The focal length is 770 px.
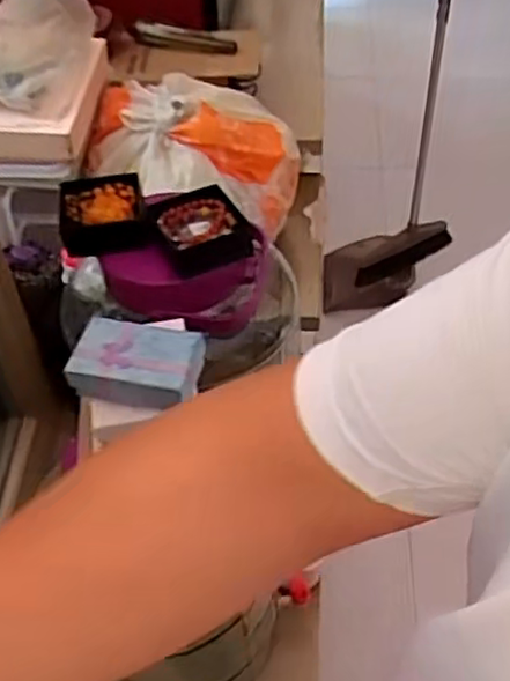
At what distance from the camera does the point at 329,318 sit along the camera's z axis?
2.078 meters

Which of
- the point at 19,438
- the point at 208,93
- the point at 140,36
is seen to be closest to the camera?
the point at 19,438

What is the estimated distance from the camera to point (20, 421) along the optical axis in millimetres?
1012

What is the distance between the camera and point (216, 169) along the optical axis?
3.507ft

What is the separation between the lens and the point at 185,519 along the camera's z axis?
1.079 ft

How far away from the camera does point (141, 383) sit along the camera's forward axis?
51.3 cm

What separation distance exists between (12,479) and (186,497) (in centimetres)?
75.5

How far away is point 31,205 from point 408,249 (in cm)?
124.8

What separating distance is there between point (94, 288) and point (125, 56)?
53.5cm

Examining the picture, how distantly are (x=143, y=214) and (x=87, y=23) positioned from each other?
1.527 feet

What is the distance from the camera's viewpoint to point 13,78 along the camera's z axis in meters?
0.984

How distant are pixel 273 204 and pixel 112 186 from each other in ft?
1.338

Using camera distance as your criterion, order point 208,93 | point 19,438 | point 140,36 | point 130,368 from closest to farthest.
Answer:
point 130,368, point 19,438, point 208,93, point 140,36

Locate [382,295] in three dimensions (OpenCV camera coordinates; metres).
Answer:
(0.345, -0.119, 2.085)

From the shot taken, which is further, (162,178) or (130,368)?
(162,178)

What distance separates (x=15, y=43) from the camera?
105.1cm

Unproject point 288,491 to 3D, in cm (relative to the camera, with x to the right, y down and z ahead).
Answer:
(1.5, 6.7, 33.4)

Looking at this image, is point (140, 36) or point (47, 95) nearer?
point (47, 95)

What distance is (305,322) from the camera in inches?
44.23

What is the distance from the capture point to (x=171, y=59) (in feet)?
4.127

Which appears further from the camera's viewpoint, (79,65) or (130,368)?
(79,65)

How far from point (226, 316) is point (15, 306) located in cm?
32.4

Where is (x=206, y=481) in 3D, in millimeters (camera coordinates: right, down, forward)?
(-21, 61, 332)
